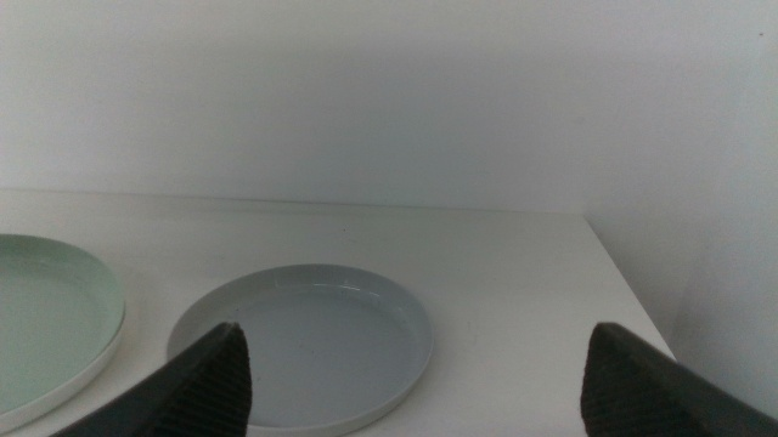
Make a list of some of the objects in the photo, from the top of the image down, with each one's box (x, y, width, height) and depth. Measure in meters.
1. light green round plate: [0, 234, 124, 199]; 0.440 m
2. gray round plate: [168, 265, 265, 172]; 0.401 m

